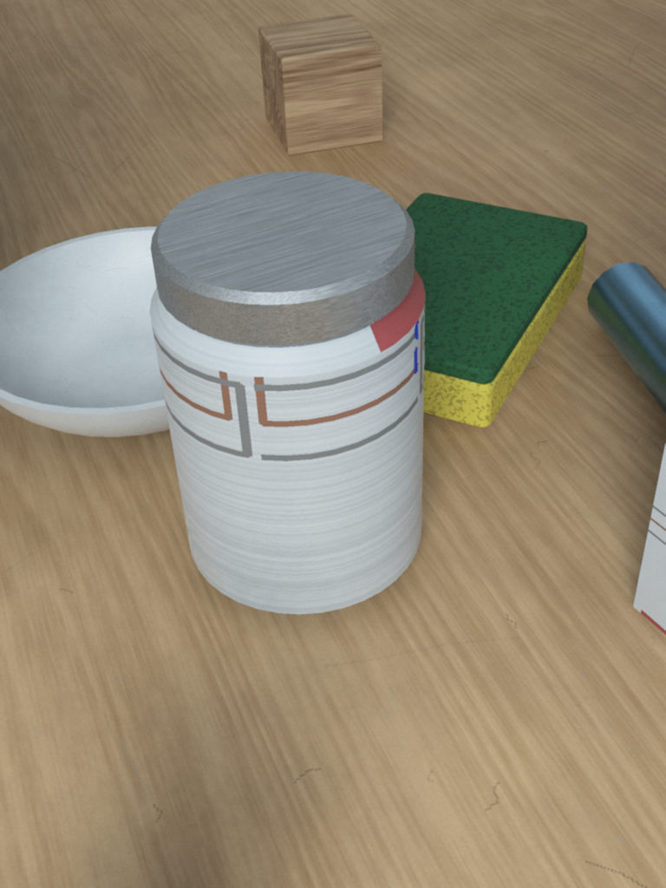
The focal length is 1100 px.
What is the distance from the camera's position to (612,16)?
27.10 inches

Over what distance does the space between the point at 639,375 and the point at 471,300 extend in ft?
0.212

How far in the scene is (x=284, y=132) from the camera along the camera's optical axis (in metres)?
0.548

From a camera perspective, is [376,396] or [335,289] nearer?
[335,289]

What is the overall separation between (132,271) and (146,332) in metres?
0.028

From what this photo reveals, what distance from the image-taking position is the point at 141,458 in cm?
37.3

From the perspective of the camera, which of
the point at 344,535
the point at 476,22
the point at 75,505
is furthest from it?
the point at 476,22

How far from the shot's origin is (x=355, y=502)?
0.938ft

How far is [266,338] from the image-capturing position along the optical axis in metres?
0.253

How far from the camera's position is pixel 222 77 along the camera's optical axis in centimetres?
63.6

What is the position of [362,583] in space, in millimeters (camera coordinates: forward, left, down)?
(306, -8, 39)

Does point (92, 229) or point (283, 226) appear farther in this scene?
point (92, 229)

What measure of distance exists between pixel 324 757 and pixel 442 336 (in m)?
0.157

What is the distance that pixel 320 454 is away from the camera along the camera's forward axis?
10.70 inches

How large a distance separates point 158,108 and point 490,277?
28.0cm

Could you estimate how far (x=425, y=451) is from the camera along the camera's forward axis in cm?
37.0

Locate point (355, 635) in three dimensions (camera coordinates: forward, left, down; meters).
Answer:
(0.309, -0.006, 0.054)
